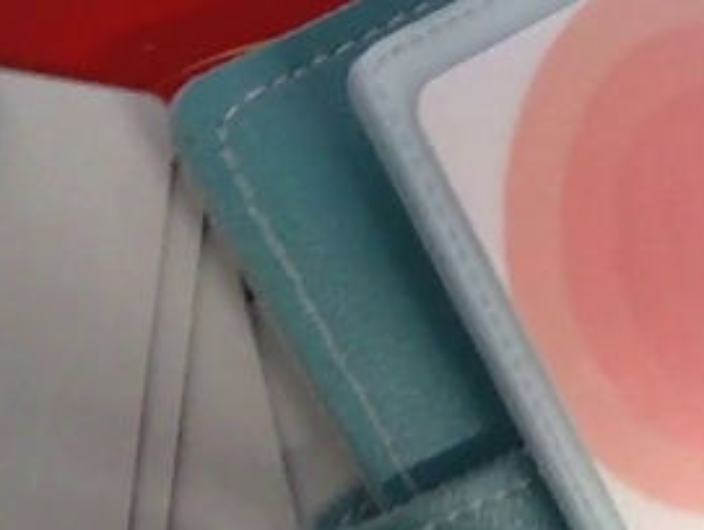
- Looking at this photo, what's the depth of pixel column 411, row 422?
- 9.5 centimetres
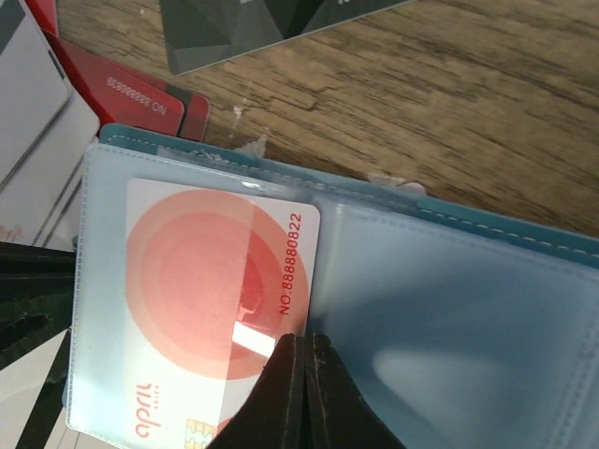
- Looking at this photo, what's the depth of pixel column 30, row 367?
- 14.6 centimetres
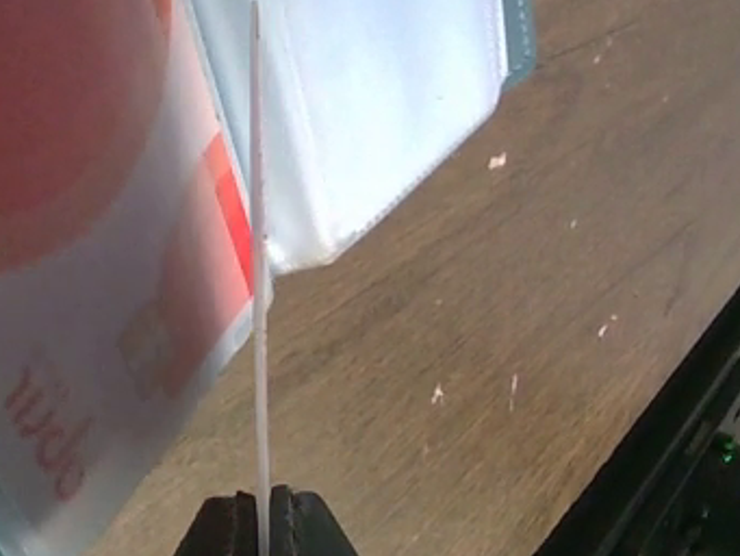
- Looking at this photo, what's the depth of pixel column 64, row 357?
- 9.6 centimetres
